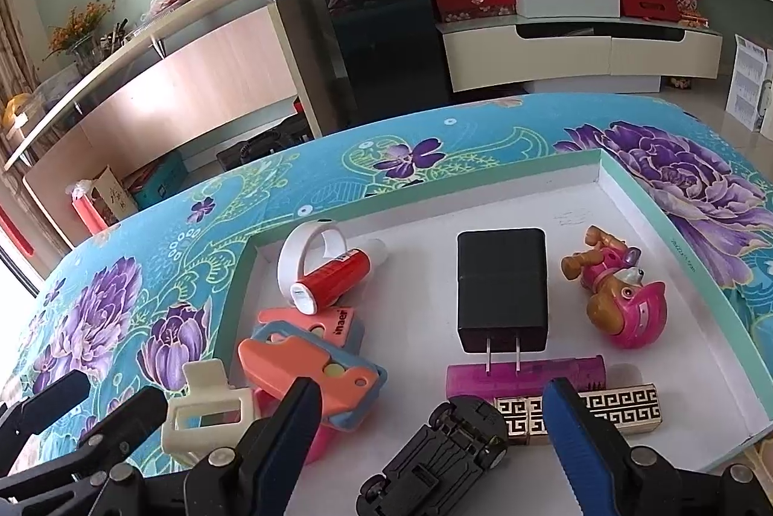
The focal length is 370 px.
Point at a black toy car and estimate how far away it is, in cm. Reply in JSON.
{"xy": [402, 504], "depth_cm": 13.0}
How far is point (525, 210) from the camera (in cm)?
26.1
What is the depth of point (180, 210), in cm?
37.6
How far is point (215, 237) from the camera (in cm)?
32.3
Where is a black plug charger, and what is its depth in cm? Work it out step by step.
Pixel: (502, 270)
Edges: (502, 229), (502, 351)
Apparent size = 351 - 229 = 122 px
True size ~ 5.5 cm
Distance from the camera = focal length * true size / apparent size = 370 * 5.5 / 122 = 16.7 cm
